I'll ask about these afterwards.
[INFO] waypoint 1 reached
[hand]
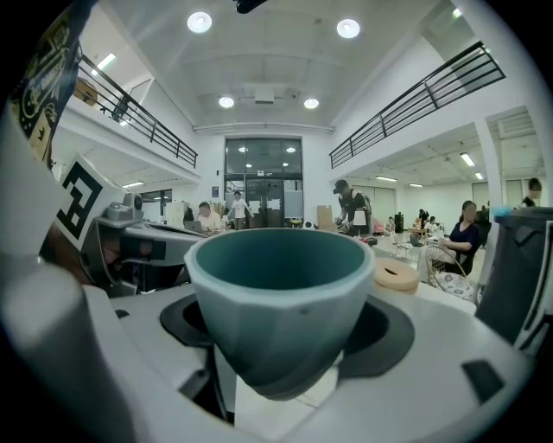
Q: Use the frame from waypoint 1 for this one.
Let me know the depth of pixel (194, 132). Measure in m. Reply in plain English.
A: Roughly 4.72 m.
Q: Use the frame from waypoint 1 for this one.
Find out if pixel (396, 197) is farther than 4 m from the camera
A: Yes.
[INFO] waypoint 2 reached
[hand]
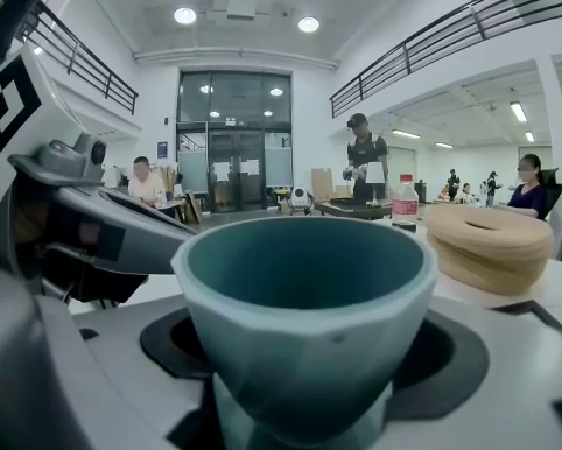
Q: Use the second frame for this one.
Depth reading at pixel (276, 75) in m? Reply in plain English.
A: 4.66 m from the camera.
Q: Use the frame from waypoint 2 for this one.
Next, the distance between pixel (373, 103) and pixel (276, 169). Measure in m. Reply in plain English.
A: roughly 3.38 m
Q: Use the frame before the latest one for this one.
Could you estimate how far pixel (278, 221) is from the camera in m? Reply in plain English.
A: 5.91 m.
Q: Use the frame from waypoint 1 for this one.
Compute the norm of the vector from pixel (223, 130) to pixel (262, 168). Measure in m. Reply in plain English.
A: 2.51 m
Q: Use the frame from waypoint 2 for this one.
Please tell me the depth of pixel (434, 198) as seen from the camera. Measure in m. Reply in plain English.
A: 5.12 m or so.
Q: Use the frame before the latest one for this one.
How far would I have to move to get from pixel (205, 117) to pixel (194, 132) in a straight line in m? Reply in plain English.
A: Roughly 0.86 m in a straight line.
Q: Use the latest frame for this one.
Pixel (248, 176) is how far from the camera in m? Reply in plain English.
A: 5.36 m, roughly.
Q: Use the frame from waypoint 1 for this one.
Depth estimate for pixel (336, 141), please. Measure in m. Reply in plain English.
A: It's about 5.03 m away.
